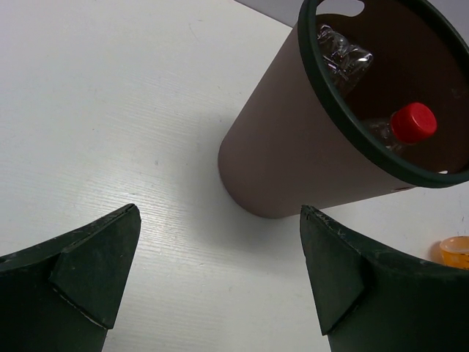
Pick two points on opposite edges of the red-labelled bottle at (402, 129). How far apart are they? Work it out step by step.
Actual span ~ 3.1 cm
Opposite edges: (396, 112), (409, 145)
Apparent span = sqrt((409 - 396)**2 + (145 - 112)**2) = 35 px
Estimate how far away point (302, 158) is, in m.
0.240
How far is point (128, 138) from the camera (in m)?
0.378
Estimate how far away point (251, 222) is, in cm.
40.4
